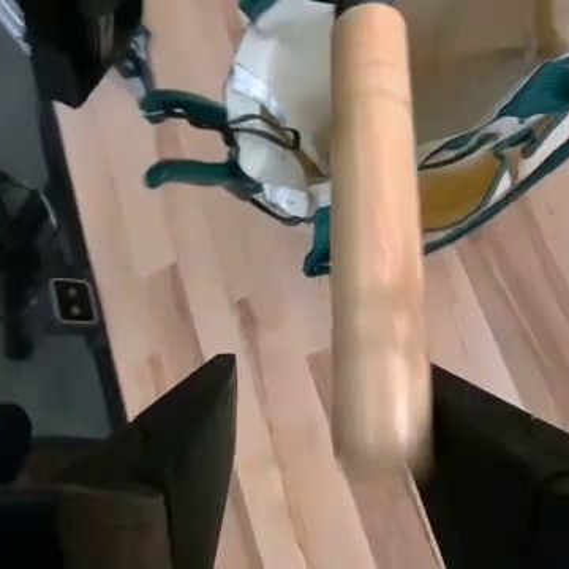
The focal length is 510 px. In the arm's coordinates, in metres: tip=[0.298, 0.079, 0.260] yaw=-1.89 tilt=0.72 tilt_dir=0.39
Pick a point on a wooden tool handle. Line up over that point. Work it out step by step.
Wooden tool handle: at (380, 357)
Going straight down, the gripper lands at: (490, 368)
Offset right in the image ≈ 0.019 m, ignoring height (the point only appears left of the landing spot because of the viewpoint)
Offset up in the image ≈ 0.002 m
Image right, in the arm's axes = (cos(yaw), sin(yaw)) = (cos(-1.89), sin(-1.89)) = (-0.314, -0.949)
Image up, in the arm's axes = (-sin(yaw), cos(yaw)) = (0.949, -0.314)
Move = offset right × image right + offset up × image up = 0.019 × (-0.314, -0.949) + 0.002 × (0.949, -0.314) = (-0.004, -0.019) m
Goal = tip + move = (0.298, 0.079) + (-0.004, -0.019) = (0.294, 0.060) m
Length of the move = √((-0.004)² + (-0.019)²) = 0.019 m
Lined up to begin with (within 0.02 m)? 0.019 < 0.02, so yes
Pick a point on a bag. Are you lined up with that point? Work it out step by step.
Bag: at (498, 125)
Going straight down, the gripper lands at: (490, 368)
Offset right in the image ≈ 0.027 m
Offset up in the image ≈ 0.107 m
Image right, in the arm's axes = (cos(yaw), sin(yaw)) = (cos(-1.89), sin(-1.89)) = (-0.314, -0.949)
Image up, in the arm's axes = (-sin(yaw), cos(yaw)) = (0.949, -0.314)
Move = offset right × image right + offset up × image up = 0.027 × (-0.314, -0.949) + 0.107 × (0.949, -0.314) = (0.093, -0.059) m
Goal = tip + move = (0.298, 0.079) + (0.093, -0.059) = (0.391, 0.020) m
Length of the move = √(0.093² + (-0.059)²) = 0.110 m
Lined up (within 0.02 m)? 0.110 ≥ 0.02, so no
